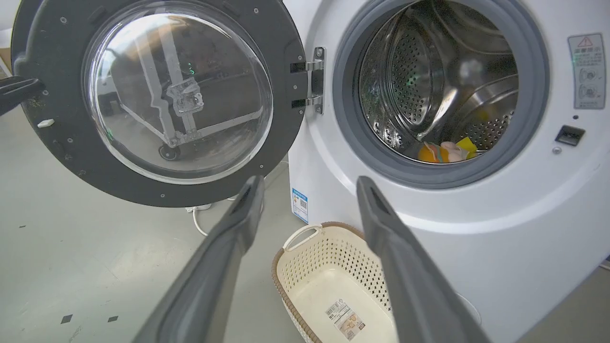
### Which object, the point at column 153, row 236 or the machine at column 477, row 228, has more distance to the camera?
The point at column 153, row 236.

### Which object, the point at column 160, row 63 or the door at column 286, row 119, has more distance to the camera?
The door at column 286, row 119.

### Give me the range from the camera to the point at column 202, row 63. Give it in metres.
Roughly 0.358 metres.

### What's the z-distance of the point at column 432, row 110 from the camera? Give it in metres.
Roughly 0.729 metres.

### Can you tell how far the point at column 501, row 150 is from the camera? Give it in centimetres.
Roughly 32.4 centimetres.

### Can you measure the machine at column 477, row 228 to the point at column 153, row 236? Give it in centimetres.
Roughly 90.1 centimetres.

